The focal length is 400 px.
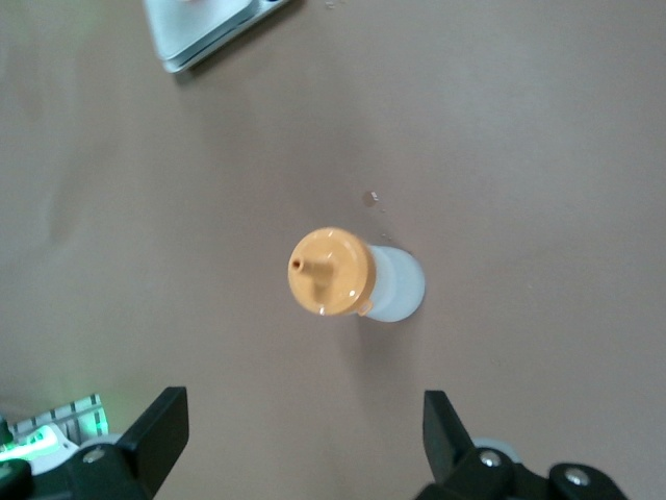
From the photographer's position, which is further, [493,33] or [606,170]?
[493,33]

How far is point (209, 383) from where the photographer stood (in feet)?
1.49

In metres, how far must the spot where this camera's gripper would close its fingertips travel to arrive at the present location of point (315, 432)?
0.27

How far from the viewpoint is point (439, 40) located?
1.325 ft

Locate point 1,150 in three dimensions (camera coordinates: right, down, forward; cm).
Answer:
(-54.9, -16.6, 65.6)

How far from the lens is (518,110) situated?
367mm

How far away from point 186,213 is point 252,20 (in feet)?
0.79

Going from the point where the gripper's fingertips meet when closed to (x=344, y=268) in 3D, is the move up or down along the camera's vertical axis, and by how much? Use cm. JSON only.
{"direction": "up", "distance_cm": 5.0}

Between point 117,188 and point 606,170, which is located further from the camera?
point 117,188

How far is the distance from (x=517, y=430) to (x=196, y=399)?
33.6 cm

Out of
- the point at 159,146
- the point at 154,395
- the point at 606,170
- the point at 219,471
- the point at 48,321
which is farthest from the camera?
the point at 48,321

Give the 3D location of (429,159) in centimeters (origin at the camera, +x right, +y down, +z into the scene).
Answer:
(9.1, -8.9, 39.3)

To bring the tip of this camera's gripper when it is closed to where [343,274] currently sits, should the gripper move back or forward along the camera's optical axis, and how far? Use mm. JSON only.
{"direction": "forward", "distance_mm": 74}

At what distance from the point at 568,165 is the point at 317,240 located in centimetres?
24.4

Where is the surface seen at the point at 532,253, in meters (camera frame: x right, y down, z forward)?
(0.171, 0.002, 0.349)

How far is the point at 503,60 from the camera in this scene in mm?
378

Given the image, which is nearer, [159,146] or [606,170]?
[606,170]

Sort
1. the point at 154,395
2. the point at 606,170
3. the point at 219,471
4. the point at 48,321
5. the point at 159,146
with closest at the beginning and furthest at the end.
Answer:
the point at 606,170
the point at 219,471
the point at 154,395
the point at 159,146
the point at 48,321

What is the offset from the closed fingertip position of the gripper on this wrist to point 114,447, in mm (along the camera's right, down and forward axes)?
(-51, -5, -52)

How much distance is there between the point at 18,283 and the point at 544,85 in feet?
2.41

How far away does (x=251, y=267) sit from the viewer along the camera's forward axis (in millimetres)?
453

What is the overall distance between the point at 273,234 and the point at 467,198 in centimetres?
20.8

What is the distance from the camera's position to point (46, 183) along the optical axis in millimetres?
604

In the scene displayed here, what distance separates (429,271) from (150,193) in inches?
14.63

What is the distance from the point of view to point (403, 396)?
0.37 m

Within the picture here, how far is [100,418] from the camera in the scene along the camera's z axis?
50.7 centimetres

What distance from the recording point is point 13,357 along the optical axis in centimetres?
58.3
